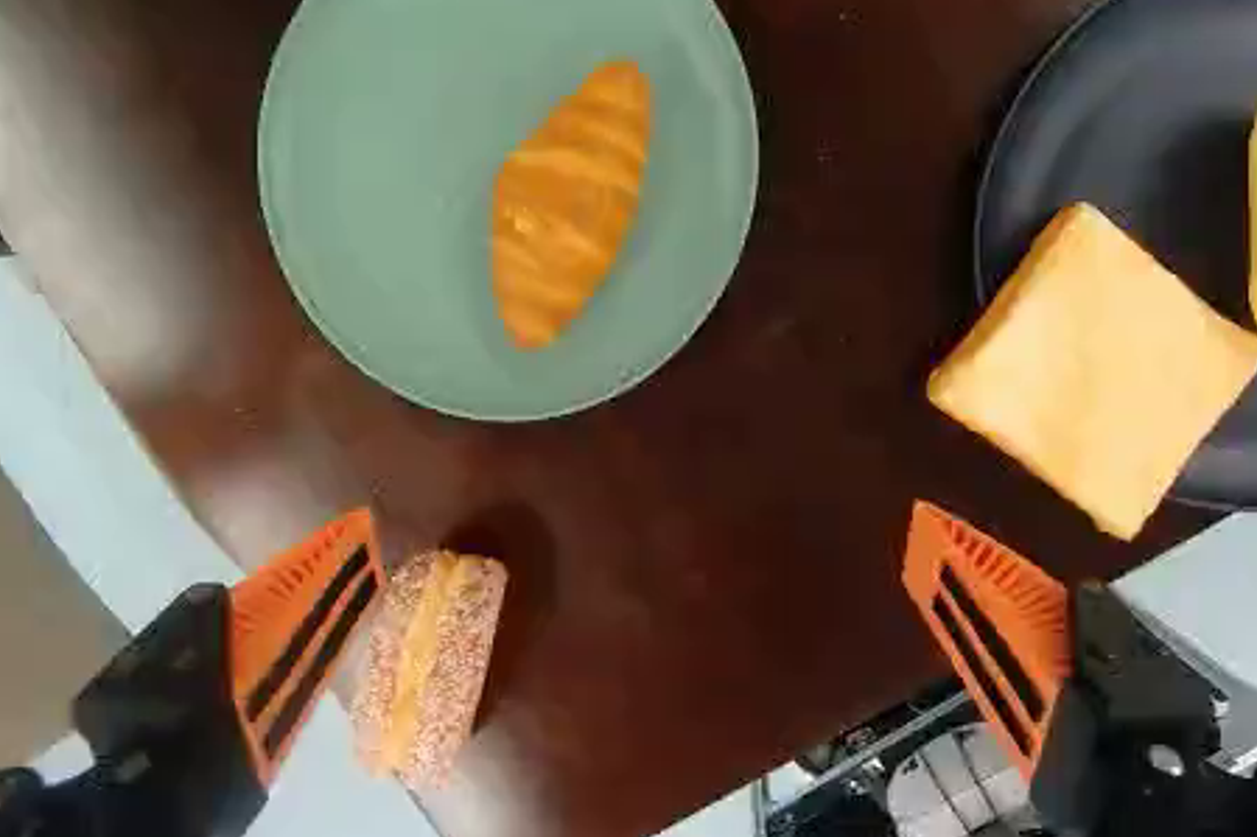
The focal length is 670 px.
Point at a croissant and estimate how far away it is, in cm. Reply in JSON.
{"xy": [569, 202], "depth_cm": 30.1}
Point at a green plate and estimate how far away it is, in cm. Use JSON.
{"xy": [345, 158], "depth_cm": 34.3}
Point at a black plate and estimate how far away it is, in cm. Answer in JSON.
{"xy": [1079, 113], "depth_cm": 30.3}
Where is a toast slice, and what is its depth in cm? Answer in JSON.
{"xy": [1096, 373], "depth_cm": 29.4}
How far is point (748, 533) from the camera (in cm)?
35.6
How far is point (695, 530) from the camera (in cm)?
36.0
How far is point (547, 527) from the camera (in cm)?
36.9
